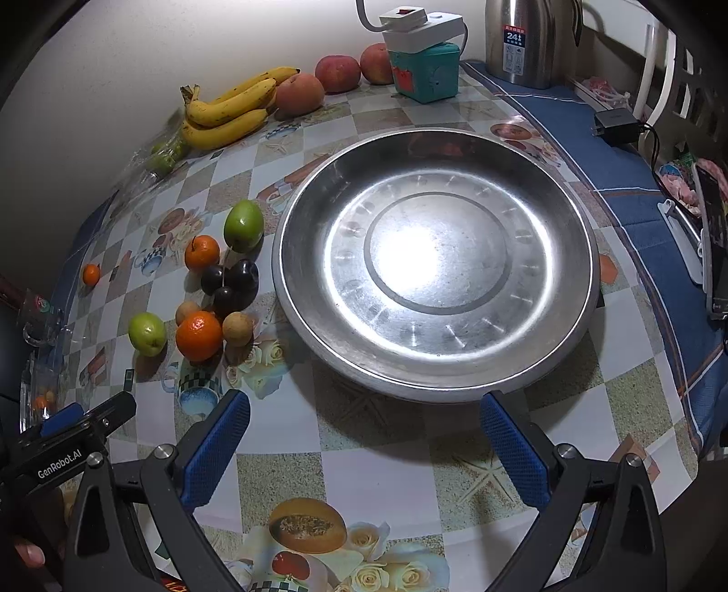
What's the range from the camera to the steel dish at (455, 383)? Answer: Roughly 138 mm from the viewpoint.
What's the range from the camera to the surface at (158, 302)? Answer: Roughly 244 mm from the viewpoint.
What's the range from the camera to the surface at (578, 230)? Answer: Roughly 153 mm from the viewpoint.
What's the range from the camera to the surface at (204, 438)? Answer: Roughly 73 mm from the viewpoint.
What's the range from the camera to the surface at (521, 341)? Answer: Roughly 158 mm from the viewpoint.
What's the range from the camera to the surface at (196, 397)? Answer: Roughly 190 mm from the viewpoint.
